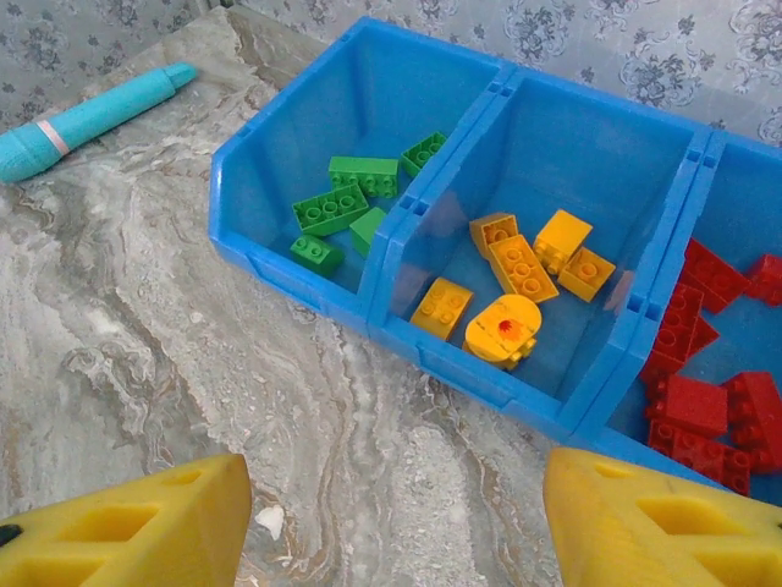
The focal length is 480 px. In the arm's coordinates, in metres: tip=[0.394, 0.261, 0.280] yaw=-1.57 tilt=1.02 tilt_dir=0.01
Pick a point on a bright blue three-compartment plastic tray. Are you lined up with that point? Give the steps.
Bright blue three-compartment plastic tray: at (539, 143)
Where the gripper would land if lowered straight down: (408, 565)
Gap right in the picture ≈ 0.123 m
Gap up in the picture ≈ 0.307 m
Picture right, in the arm's axes = (cos(yaw), sin(yaw)) = (cos(-1.57), sin(-1.57)) = (0.001, -1.000)
Picture up, in the arm's axes = (-sin(yaw), cos(yaw)) = (1.000, 0.001)
Move = gap right × picture right + gap up × picture up = 0.123 × (0.001, -1.000) + 0.307 × (1.000, 0.001) = (0.307, -0.123) m
New position = tip + move = (0.394, 0.261) + (0.307, -0.123) = (0.701, 0.138) m
Distance to move = √(0.307² + (-0.123)²) = 0.331 m
Lined up (within 0.02 m)? 0.331 ≥ 0.02, so no
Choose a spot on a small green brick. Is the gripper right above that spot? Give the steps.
Small green brick: at (313, 253)
Where the gripper would land if lowered straight down: (408, 565)
Gap right in the picture ≈ -0.071 m
Gap up in the picture ≈ 0.224 m
Picture right, in the arm's axes = (cos(yaw), sin(yaw)) = (cos(-1.57), sin(-1.57)) = (0.001, -1.000)
Picture up, in the arm's axes = (-sin(yaw), cos(yaw)) = (1.000, 0.001)
Move = gap right × picture right + gap up × picture up = -0.071 × (0.001, -1.000) + 0.224 × (1.000, 0.001) = (0.224, 0.071) m
New position = tip + move = (0.394, 0.261) + (0.224, 0.071) = (0.618, 0.332) m
Distance to move = √(0.224² + 0.071²) = 0.235 m
Lined up (within 0.02 m)? 0.235 ≥ 0.02, so no
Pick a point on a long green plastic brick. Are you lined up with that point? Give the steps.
Long green plastic brick: at (373, 174)
Where the gripper would land if lowered straight down: (408, 565)
Gap right in the picture ≈ -0.022 m
Gap up in the picture ≈ 0.310 m
Picture right, in the arm's axes = (cos(yaw), sin(yaw)) = (cos(-1.57), sin(-1.57)) = (0.001, -1.000)
Picture up, in the arm's axes = (-sin(yaw), cos(yaw)) = (1.000, 0.001)
Move = gap right × picture right + gap up × picture up = -0.022 × (0.001, -1.000) + 0.310 × (1.000, 0.001) = (0.310, 0.022) m
New position = tip + move = (0.394, 0.261) + (0.310, 0.022) = (0.704, 0.283) m
Distance to move = √(0.310² + 0.022²) = 0.311 m
Lined up (within 0.02 m)? 0.311 ≥ 0.02, so no
